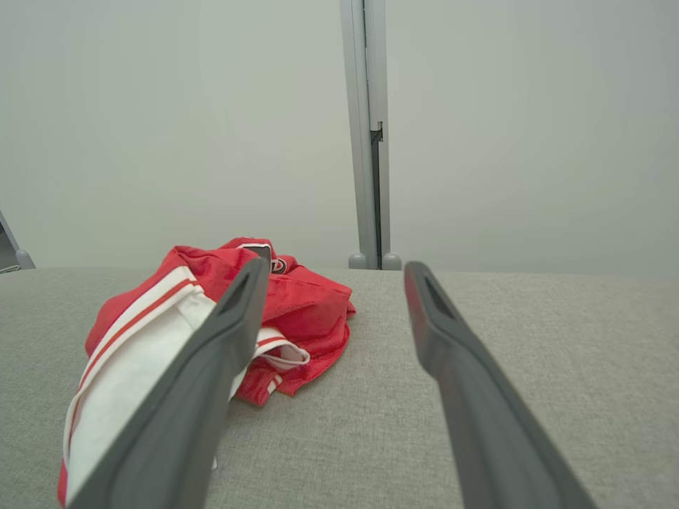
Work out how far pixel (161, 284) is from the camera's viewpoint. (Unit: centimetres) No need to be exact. roughly 19 centimetres
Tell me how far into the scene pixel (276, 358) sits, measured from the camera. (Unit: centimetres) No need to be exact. roughly 24 centimetres
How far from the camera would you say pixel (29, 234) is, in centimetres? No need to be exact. roughly 90 centimetres
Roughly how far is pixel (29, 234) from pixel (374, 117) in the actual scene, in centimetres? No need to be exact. roughly 96 centimetres
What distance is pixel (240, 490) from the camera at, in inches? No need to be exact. roughly 8 inches
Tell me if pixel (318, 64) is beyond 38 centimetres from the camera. yes
